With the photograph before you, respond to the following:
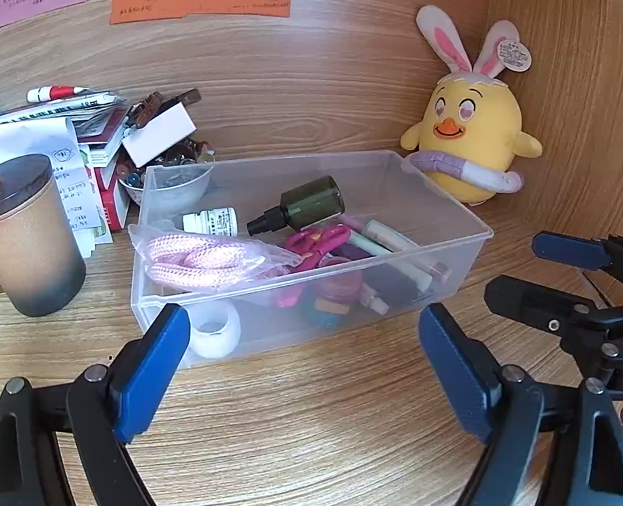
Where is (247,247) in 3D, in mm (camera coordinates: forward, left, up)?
(153, 31, 2)

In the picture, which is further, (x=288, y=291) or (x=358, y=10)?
(x=358, y=10)

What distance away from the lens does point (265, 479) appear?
0.149 metres

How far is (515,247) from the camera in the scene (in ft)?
1.130

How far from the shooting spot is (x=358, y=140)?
0.440m

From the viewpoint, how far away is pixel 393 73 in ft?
1.275

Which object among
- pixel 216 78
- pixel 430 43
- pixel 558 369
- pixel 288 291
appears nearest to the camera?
pixel 288 291

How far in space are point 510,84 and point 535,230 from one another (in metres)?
0.219

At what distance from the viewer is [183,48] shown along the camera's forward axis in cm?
28.4

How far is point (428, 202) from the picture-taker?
294mm

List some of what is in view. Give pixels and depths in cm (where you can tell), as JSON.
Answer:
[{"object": "brown lidded mug", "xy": [24, 233]}, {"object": "small white bottle", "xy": [212, 220], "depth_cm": 28.0}, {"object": "clear plastic box", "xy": [411, 256]}, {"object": "yellow plush chick", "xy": [472, 134], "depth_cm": 33.2}, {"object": "dark green spray bottle", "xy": [310, 202], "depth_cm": 30.0}, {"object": "bagged pink rope", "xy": [201, 262]}]

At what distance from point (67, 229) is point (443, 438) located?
1.056ft

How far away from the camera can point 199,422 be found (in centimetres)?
17.1

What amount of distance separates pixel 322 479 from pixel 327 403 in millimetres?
53

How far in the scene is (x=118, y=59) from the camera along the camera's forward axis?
261 millimetres

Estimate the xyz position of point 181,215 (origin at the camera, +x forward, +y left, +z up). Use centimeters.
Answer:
(30.0, 13.0, 3.5)

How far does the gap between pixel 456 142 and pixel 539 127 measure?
146 mm
